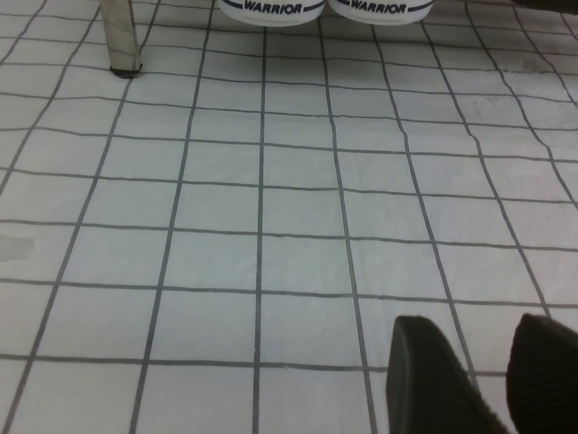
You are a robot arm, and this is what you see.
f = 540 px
Along the camera's viewing axis, point column 537, row 248 is 31 cm out.
Along the camera's viewing axis, point column 147, row 53 is 42 cm out.
Along the camera's viewing axis, point column 184, row 58 is 42 cm out.
Along the camera's viewing axis, point column 211, row 265 is 27 cm out.
